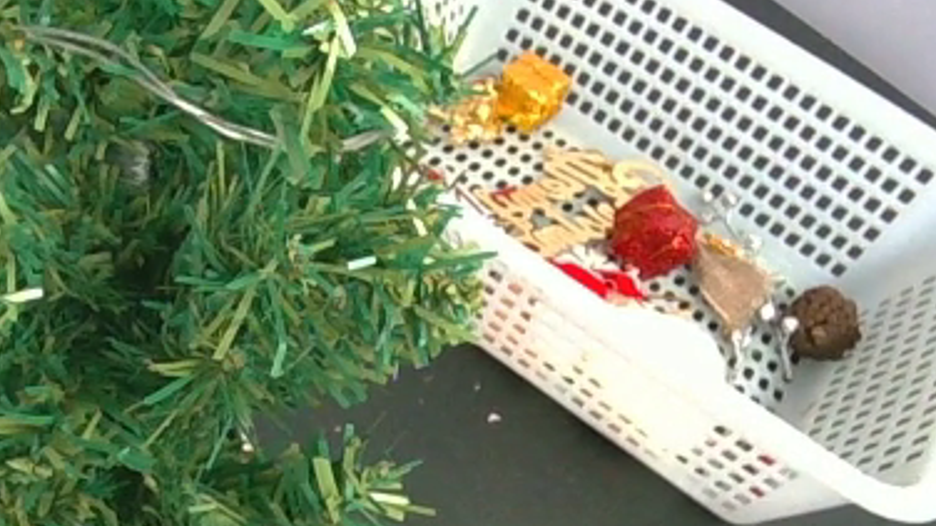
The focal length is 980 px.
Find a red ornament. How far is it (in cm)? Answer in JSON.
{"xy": [653, 225], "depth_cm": 53.6}
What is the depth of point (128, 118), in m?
0.209
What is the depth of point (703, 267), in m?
0.550
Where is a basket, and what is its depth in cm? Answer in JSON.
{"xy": [867, 205], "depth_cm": 54.7}
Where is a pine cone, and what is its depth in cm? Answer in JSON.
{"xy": [830, 317], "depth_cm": 52.2}
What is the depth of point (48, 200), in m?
0.236
